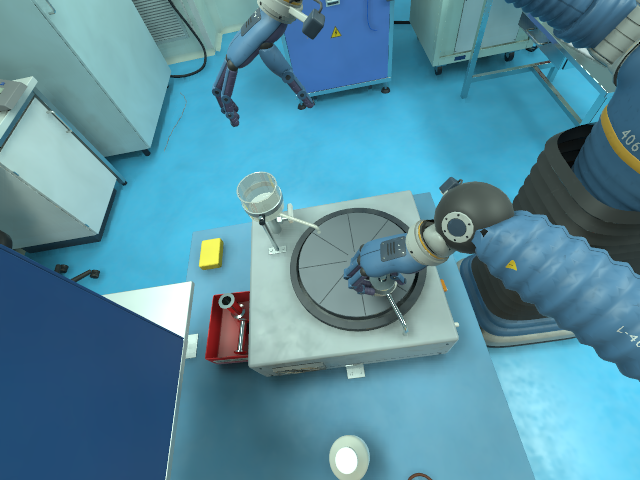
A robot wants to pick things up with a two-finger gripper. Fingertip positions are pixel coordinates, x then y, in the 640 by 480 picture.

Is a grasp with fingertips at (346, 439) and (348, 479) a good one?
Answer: Yes

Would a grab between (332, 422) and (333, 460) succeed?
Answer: No

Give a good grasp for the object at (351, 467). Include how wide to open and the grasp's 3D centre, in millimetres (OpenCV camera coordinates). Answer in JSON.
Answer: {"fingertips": [[338, 442], [358, 477]], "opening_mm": 57, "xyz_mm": [46, 362, 526]}

